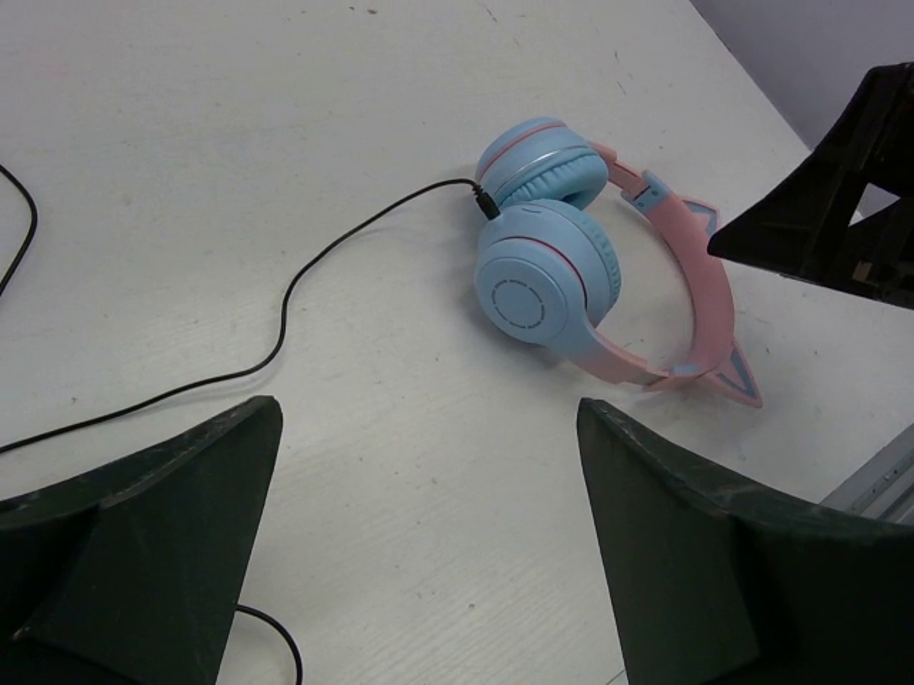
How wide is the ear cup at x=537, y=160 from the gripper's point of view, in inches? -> About 3.0 inches.
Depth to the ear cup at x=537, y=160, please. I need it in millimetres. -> About 329 millimetres.
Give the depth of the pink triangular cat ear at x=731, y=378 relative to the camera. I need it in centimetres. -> About 36.7 centimetres.
